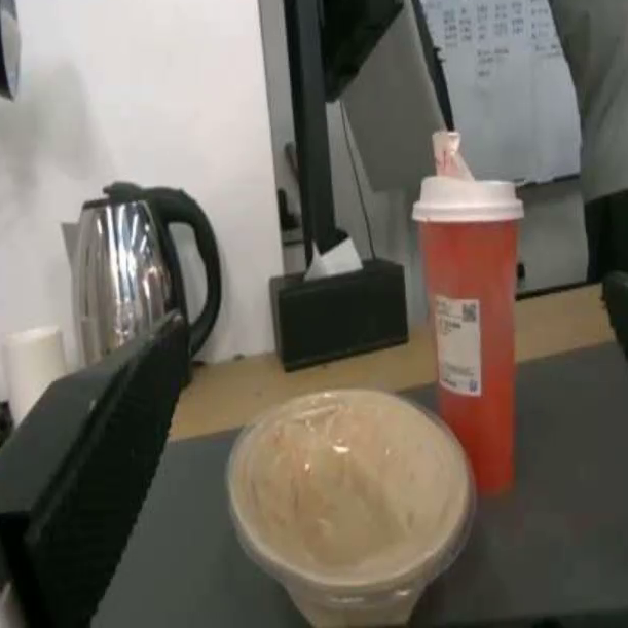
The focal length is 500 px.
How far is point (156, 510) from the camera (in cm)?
44.5
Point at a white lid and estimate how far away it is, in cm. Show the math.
Pixel: (449, 199)
Endpoints: (419, 199), (517, 199)
Apparent size = 517 − 419 = 98 px
Actual size ≈ 7.3 cm
Depth = focal length × actual size / apparent size = 500 × 7.3 / 98 = 37.2 cm
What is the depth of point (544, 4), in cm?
276.8
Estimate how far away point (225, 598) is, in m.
0.34
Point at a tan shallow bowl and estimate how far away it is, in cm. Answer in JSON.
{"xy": [353, 495], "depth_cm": 37.5}
